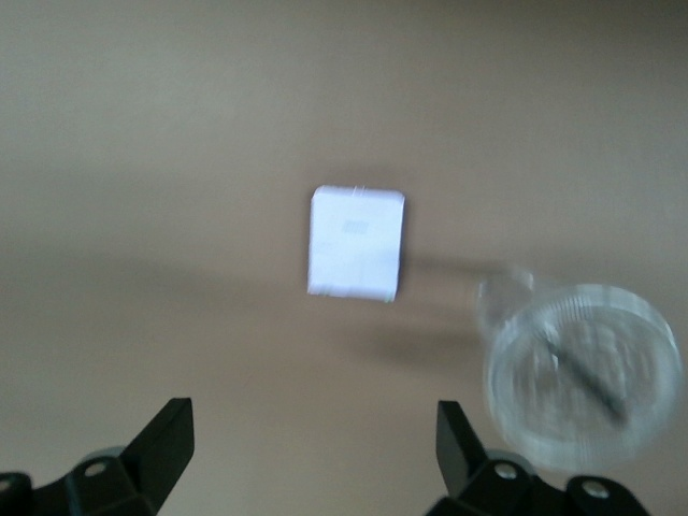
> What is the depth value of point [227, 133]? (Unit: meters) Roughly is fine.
The camera is 0.35m from point [227, 133].
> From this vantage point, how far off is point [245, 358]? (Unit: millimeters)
That's 392mm.
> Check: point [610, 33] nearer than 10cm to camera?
nope
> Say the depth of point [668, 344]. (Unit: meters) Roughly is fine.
0.21m, roughly.
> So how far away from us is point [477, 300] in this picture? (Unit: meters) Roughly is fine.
0.36m.
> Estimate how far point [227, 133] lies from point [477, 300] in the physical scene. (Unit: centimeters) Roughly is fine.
26cm
